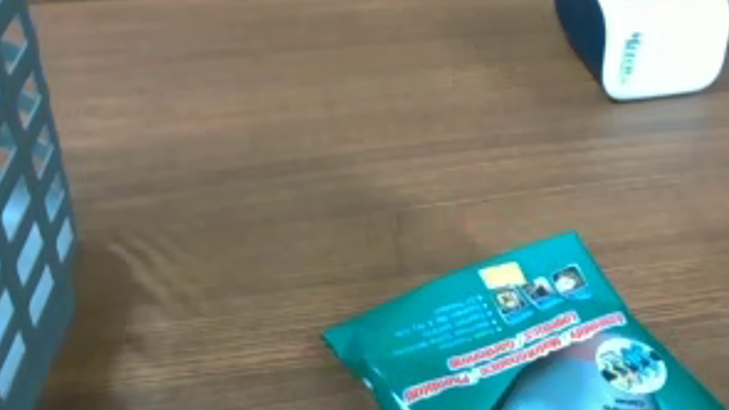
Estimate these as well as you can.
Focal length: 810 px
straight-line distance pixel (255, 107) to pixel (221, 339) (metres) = 0.194
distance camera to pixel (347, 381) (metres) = 0.354
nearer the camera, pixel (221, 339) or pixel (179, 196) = pixel (221, 339)
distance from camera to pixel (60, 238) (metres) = 0.351
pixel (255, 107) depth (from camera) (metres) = 0.526
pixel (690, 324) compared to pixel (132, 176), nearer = pixel (690, 324)
